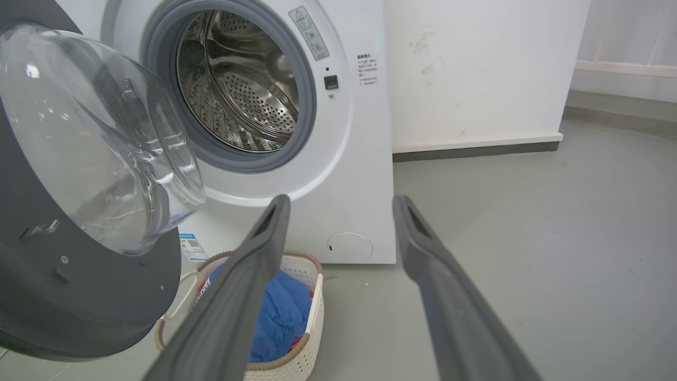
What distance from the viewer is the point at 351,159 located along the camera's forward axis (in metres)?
0.511

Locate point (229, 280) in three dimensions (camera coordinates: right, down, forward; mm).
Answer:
(-30, 27, 75)

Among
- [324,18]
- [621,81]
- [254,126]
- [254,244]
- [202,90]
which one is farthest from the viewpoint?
[621,81]

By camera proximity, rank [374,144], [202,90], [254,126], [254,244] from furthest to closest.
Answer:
[254,126] > [202,90] > [374,144] > [254,244]

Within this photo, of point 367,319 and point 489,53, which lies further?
point 489,53

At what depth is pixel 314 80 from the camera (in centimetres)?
45.9

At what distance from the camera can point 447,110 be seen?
1015 mm

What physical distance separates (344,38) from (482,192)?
746 mm

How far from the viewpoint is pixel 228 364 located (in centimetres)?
6.0

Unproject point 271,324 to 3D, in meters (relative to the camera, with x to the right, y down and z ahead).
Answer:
(-0.128, 0.272, 0.517)

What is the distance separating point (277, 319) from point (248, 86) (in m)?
0.717

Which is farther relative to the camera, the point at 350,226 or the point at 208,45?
the point at 208,45

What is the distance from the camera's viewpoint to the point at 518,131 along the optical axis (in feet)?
3.323

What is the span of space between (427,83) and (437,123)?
16.2cm

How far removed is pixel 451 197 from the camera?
2.983 ft

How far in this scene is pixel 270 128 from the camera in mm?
938

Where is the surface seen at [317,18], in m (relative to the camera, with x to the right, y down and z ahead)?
(-0.028, -0.259, 0.398)

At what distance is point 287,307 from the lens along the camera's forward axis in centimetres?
52.0

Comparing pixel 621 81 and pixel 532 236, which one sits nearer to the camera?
pixel 532 236

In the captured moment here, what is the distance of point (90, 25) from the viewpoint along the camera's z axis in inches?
17.25

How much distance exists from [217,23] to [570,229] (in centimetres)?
118.2

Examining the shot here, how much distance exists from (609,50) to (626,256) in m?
1.133

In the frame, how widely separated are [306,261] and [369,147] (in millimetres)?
284
